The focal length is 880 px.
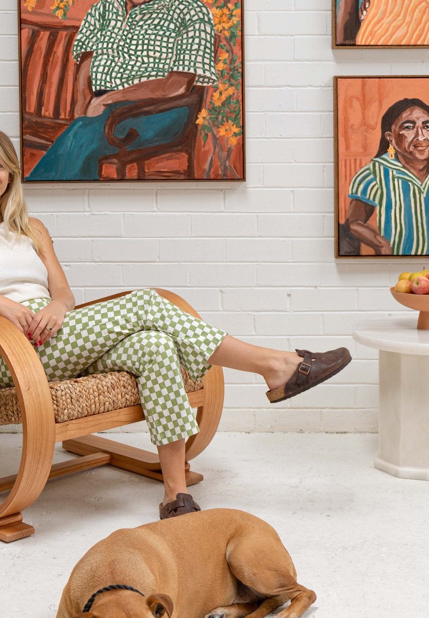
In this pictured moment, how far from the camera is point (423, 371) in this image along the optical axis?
2899 mm

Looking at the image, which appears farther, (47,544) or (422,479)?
(422,479)

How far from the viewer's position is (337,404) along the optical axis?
3.57 m

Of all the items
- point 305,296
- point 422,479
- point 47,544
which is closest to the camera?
point 47,544

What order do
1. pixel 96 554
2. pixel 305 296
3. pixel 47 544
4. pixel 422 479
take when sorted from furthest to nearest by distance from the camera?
pixel 305 296
pixel 422 479
pixel 47 544
pixel 96 554

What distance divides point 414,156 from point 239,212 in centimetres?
72

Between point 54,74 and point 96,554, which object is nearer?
point 96,554

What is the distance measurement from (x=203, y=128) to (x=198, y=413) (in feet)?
3.66

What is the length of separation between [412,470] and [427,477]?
0.05 meters

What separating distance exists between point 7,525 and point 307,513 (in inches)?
33.8

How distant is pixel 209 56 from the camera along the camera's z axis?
3.35 metres

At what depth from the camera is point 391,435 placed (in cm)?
301

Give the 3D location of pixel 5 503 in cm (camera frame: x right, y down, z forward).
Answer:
(-57, 53, 251)

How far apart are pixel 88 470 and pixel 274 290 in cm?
99

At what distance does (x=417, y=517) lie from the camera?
2.62m

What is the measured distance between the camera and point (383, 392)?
3027 mm

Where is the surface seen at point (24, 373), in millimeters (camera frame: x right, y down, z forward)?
(-513, 172, 2434)

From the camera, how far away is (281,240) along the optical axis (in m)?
3.48

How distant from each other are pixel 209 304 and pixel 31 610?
1.64 meters

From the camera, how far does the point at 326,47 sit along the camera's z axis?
3.38 meters

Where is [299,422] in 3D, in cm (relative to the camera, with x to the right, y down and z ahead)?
(34, 44, 357)

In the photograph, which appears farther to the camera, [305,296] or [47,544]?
[305,296]

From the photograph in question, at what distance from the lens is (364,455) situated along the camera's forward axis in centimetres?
327
